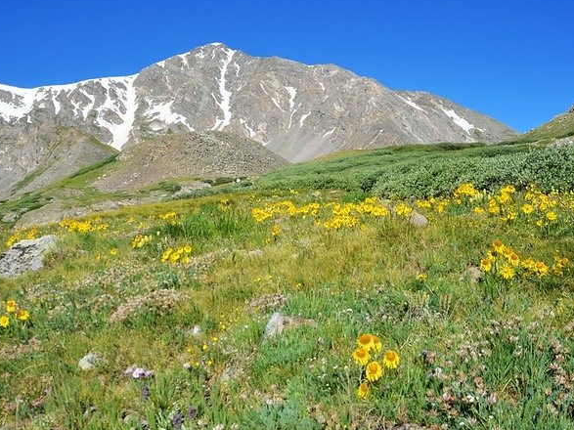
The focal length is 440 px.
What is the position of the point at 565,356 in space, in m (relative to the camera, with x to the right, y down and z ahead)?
(2.33, 1.18, 3.67)

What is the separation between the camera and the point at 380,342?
4120 mm

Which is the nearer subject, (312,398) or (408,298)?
(312,398)

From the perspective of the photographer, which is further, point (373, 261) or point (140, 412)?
point (373, 261)

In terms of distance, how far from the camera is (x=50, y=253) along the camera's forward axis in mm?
9946

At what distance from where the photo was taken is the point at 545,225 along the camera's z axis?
770 centimetres

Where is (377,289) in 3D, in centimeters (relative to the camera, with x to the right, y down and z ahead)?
(119, 98, 576)

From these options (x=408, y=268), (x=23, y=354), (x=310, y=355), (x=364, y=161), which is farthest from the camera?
(x=364, y=161)

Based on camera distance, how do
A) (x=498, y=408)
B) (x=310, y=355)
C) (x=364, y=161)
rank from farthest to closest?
(x=364, y=161)
(x=310, y=355)
(x=498, y=408)

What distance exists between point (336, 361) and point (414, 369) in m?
0.72

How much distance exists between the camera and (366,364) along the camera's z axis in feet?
12.1

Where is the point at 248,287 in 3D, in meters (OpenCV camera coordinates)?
(-0.57, 1.08, 6.49)

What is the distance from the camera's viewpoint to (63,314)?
6.33 meters

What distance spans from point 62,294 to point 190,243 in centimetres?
319

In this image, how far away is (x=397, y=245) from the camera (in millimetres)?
7390

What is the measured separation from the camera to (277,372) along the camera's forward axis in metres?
4.08

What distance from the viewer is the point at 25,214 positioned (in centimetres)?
5067

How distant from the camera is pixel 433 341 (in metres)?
4.23

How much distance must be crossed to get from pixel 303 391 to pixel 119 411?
1615mm

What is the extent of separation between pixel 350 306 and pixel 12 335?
4606 mm

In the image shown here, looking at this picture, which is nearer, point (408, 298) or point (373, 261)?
point (408, 298)

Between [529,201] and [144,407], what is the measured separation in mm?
8829

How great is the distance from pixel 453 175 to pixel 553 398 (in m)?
14.1
